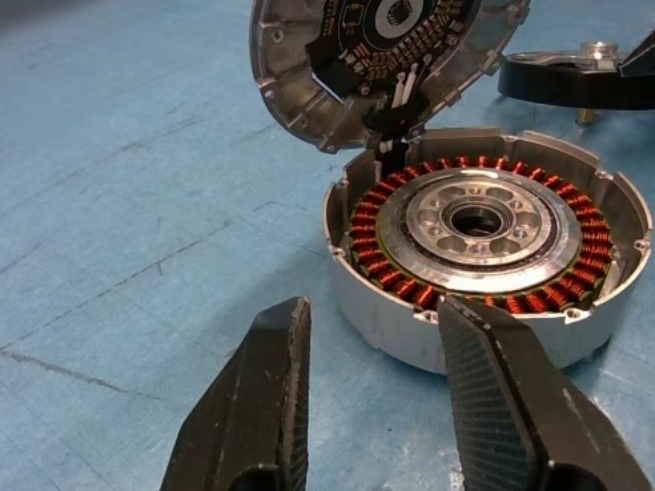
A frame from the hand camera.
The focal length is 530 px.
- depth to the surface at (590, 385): 145 millimeters
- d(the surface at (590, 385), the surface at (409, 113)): 102 millimeters
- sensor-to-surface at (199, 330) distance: 172 millimeters
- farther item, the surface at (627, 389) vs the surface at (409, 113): the surface at (409, 113)
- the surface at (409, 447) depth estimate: 135 millimeters
